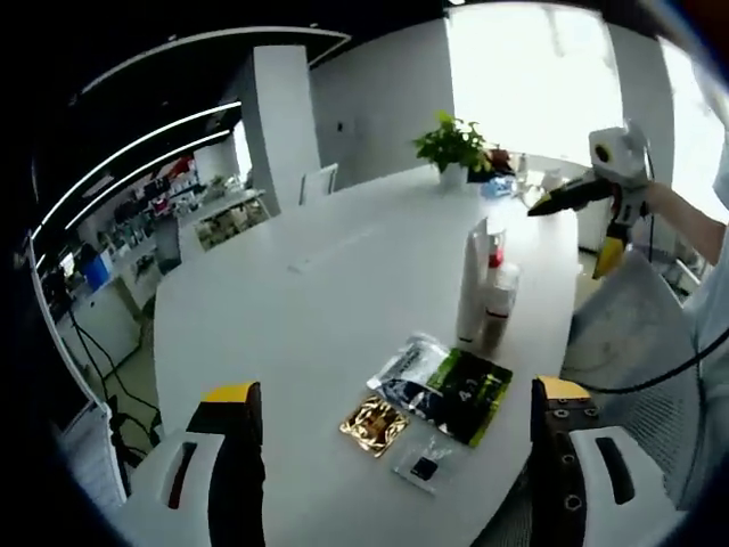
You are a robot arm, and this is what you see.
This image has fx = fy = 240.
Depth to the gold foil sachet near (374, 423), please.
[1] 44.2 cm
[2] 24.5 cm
[2]

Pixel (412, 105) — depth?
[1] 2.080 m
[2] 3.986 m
[1]

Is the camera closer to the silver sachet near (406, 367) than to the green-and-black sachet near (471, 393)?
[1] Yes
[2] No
[2]

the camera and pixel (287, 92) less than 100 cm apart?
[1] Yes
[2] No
[2]

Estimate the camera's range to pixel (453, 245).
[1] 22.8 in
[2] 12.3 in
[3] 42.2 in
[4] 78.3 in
[1]

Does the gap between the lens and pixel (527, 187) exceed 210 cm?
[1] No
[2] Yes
[1]

